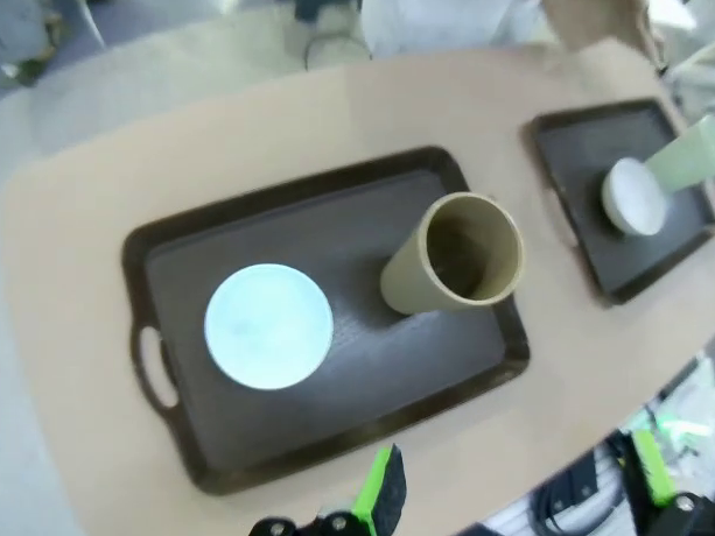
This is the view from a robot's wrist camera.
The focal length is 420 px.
The spot at [218, 479] and the spot at [376, 494]: which one is nearer to the camera?
A) the spot at [218, 479]
B) the spot at [376, 494]

B) the spot at [376, 494]

How far away from the viewer does the spot at [372, 437] sit?
A) 23 centimetres
B) 34 centimetres

B) 34 centimetres

Compute the depth of the spot at [397, 479] in camera coordinates.
A) 11 centimetres
B) 6 centimetres
C) 3 centimetres

A) 11 centimetres

need distance the spot at [397, 479] to the spot at [372, 437]
A) 37 centimetres
B) 16 centimetres
C) 25 centimetres
D) 11 centimetres

C) 25 centimetres

If I drew a straight line from the spot at [218, 479] to the spot at [376, 494], how long would it be?
A) 45 centimetres
B) 17 centimetres
C) 28 centimetres
D) 72 centimetres

C) 28 centimetres

